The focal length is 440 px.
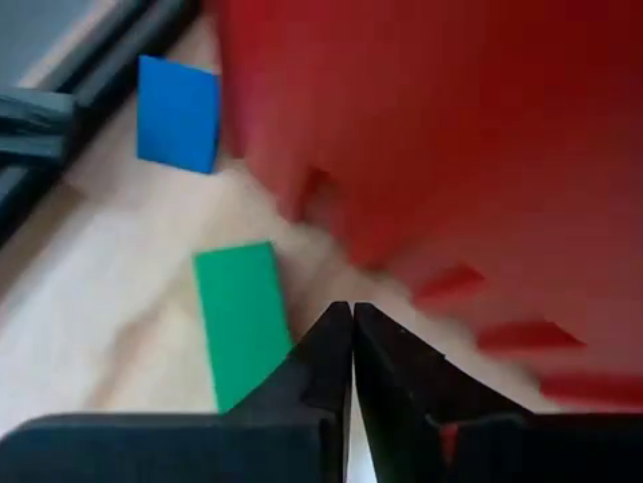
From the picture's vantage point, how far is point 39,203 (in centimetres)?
16.6

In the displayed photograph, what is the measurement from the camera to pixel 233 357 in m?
0.15

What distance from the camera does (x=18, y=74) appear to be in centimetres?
17.6

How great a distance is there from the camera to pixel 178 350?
0.16m

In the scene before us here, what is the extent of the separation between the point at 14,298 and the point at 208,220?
76 mm

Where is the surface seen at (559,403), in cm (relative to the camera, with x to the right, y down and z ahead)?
(9.5, 6.4, 17.3)

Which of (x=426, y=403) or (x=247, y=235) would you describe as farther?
(x=247, y=235)

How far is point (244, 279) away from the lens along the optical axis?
0.511ft

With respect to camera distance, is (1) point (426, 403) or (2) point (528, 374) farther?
(2) point (528, 374)

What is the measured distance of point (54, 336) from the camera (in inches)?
6.12

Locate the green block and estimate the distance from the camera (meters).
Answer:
[239, 322], 0.152 meters

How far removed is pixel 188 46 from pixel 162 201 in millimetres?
74

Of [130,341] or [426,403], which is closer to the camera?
[426,403]

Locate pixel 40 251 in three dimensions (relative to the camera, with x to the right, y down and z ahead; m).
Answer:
(-0.107, 0.004, 0.162)

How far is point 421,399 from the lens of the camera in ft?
0.20

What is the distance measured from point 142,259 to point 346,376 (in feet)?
0.41

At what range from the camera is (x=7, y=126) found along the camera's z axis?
14.3cm

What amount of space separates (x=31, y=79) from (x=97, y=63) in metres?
0.04
